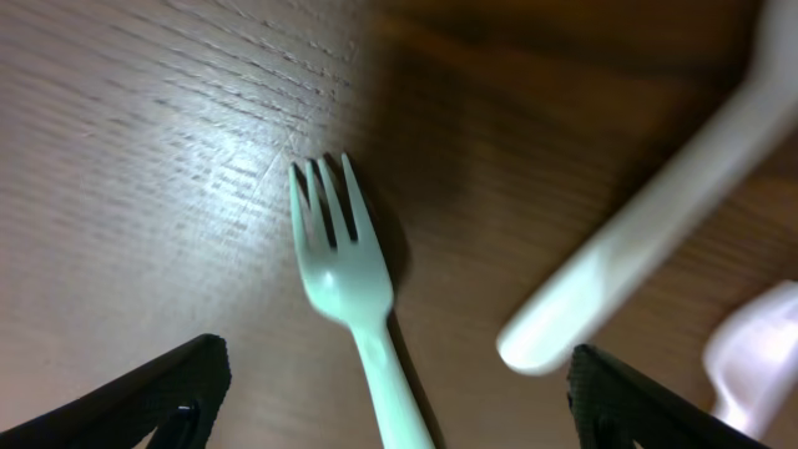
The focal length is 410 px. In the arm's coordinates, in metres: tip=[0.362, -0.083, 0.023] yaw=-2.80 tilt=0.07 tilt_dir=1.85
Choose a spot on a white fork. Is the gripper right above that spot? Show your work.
White fork: at (342, 270)
Where the gripper would land: (395, 296)
Error right in the image ≈ -0.015 m
Error up in the image ≈ 0.011 m
Image right, in the arm's axes = (cos(yaw), sin(yaw)) = (cos(-2.80), sin(-2.80)) = (-0.942, -0.335)
Image up, in the arm's axes = (-sin(yaw), cos(yaw)) = (0.335, -0.942)
Move = error right × image right + error up × image up = -0.015 × (-0.942, -0.335) + 0.011 × (0.335, -0.942) = (0.018, -0.005) m
New position = tip + move = (0.362, -0.083) + (0.018, -0.005) = (0.380, -0.088) m
Distance to move = √(0.018² + (-0.005)²) = 0.019 m
Lined up (within 0.02 m)? 0.019 < 0.02, so yes
